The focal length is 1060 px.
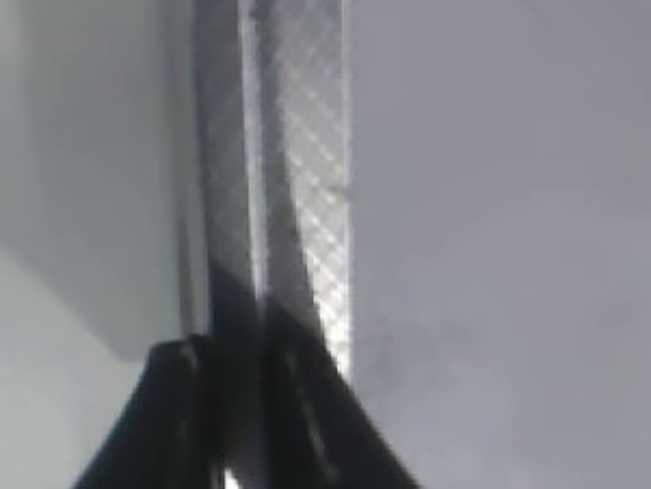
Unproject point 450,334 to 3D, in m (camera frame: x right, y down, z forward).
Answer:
(0.019, 0.014, 0.170)

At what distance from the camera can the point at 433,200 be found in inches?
6.23

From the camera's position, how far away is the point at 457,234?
162mm

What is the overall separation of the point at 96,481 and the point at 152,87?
64mm

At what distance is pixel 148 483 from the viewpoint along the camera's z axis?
3.46 inches

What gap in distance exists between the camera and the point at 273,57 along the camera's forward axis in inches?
5.13

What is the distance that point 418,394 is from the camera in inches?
6.84

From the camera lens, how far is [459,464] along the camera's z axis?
0.600ft

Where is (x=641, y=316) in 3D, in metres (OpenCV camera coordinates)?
(0.050, 0.011, 0.178)

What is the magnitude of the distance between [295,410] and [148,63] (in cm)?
5.6

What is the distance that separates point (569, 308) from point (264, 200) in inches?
2.45

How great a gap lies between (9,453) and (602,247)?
95 mm

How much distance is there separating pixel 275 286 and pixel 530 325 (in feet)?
0.17

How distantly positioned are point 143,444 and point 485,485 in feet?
0.34

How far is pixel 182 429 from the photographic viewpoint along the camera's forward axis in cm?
9.7

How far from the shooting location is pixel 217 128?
0.13 metres

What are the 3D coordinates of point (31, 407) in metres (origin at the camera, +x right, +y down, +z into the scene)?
(-0.043, 0.024, 0.157)

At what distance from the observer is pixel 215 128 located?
131 mm
